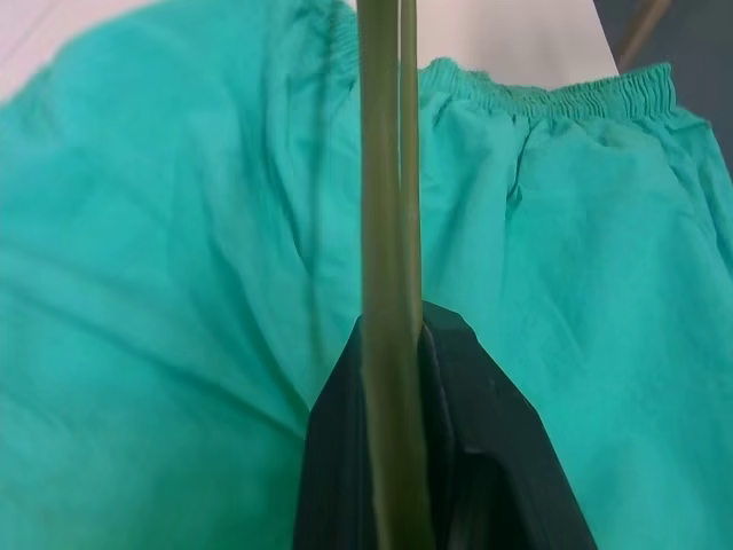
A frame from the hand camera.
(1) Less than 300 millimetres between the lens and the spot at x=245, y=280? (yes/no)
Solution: Yes.
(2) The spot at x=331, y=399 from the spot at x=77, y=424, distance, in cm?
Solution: About 11.6 centimetres.
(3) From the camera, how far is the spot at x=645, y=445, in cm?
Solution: About 14.7 centimetres.
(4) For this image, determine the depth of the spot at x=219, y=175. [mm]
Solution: About 192 millimetres.
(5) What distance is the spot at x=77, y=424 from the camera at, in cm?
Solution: About 14.1 centimetres.
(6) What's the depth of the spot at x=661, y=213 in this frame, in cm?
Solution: About 19.3 centimetres.
